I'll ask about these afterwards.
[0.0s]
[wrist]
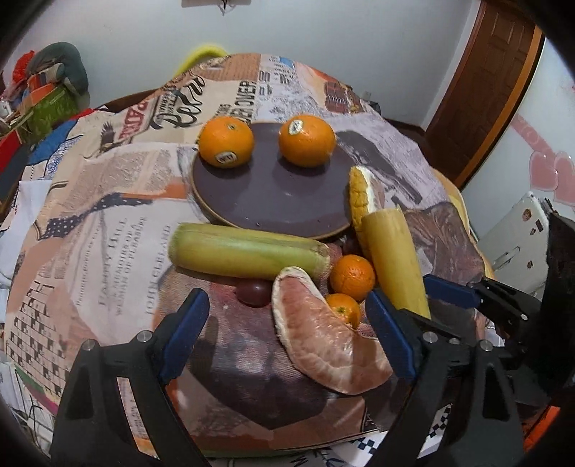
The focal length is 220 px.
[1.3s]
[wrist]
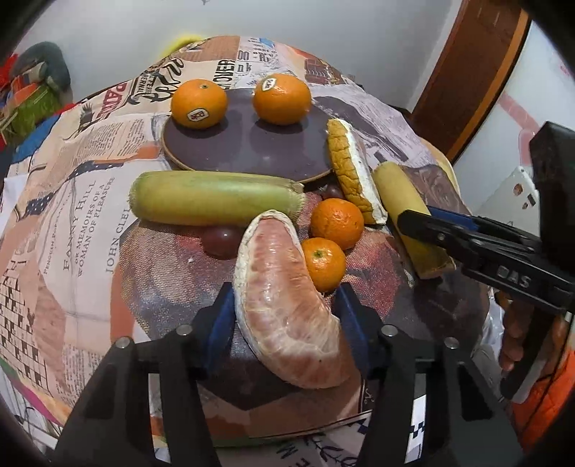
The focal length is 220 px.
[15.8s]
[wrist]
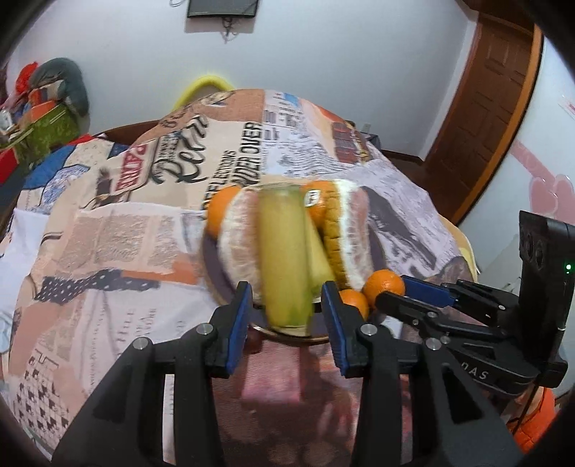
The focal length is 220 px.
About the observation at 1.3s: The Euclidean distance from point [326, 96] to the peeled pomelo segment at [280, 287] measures thirty-four centimetres.
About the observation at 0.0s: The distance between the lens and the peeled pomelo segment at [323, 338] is twelve centimetres.
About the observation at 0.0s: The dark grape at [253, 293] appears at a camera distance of fifteen centimetres.
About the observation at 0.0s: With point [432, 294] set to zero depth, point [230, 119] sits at six centimetres.
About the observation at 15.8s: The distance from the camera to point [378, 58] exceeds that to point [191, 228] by ninety-four centimetres.
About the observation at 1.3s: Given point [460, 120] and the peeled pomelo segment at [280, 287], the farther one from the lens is point [460, 120].
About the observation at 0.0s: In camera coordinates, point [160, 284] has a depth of fourteen centimetres.
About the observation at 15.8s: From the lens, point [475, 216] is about ninety-nine centimetres away.
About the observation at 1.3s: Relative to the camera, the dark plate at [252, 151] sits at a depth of twenty centimetres.
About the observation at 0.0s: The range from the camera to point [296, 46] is one hundred eight centimetres.
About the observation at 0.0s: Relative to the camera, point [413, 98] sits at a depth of one hundred sixty centimetres.
